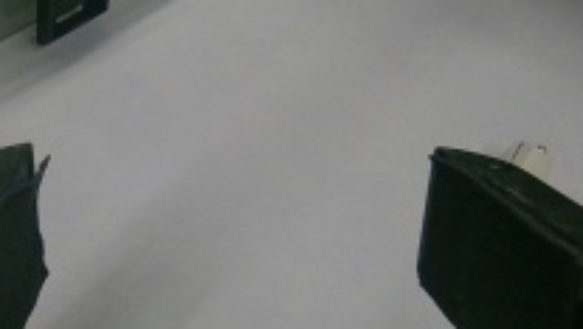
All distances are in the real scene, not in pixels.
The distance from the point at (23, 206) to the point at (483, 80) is 213 millimetres.
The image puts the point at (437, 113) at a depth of 237 millimetres.
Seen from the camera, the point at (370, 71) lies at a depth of 234 millimetres.
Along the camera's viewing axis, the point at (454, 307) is 99 millimetres out.
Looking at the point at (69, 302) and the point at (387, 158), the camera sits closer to the point at (69, 302).
